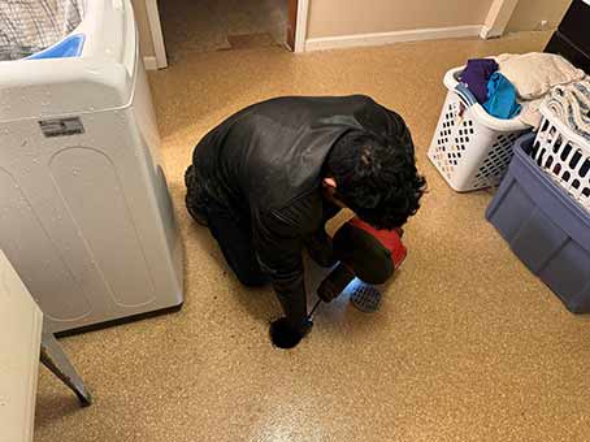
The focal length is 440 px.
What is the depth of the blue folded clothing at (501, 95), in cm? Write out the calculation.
Edge pixels: (499, 72), (499, 118)
Actual size ~ 15.6 cm
Size in the image = 118 - 72 = 46 px
Depth = focal length * actual size / size in the image = 440 * 15.6 / 46 = 149.2 cm
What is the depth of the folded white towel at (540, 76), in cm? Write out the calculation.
Edge pixels: (505, 76), (583, 72)
Actual size ~ 26.2 cm
Size in the image = sqrt((583 - 505)**2 + (76 - 72)**2) = 78 px
Depth = focal length * actual size / size in the image = 440 * 26.2 / 78 = 147.8 cm
